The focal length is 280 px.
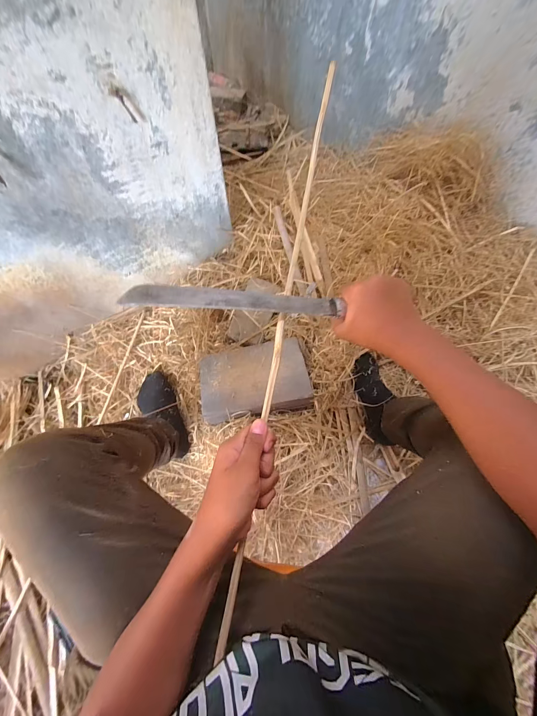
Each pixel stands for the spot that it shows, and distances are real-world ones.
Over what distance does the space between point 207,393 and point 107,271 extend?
419 millimetres

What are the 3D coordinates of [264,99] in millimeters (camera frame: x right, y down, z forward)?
(-18, -1281, 1402)

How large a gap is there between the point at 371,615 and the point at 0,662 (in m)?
0.747

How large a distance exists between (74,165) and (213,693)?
31.49 inches

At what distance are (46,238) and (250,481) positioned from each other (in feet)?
2.246

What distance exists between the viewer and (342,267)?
2.823ft

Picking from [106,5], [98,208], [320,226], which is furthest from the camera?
[320,226]

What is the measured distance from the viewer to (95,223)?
0.642 metres

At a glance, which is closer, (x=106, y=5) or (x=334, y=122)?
(x=106, y=5)

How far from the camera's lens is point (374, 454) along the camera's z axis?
2.371 feet

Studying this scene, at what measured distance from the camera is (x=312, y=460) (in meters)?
0.697

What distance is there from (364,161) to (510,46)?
0.380 m

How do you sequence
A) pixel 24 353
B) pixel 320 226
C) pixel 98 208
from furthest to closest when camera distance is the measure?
pixel 320 226 → pixel 24 353 → pixel 98 208

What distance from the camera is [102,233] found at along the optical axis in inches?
26.32

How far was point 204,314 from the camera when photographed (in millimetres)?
852

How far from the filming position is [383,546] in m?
0.351

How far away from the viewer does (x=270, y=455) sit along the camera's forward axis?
12.81 inches

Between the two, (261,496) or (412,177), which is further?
(412,177)

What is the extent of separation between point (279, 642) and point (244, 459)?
0.553 ft

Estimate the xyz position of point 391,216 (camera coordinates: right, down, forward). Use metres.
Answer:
(0.359, -0.414, 0.826)

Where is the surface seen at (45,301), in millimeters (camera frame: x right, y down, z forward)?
(-564, -143, 716)

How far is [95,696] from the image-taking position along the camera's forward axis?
0.850ft
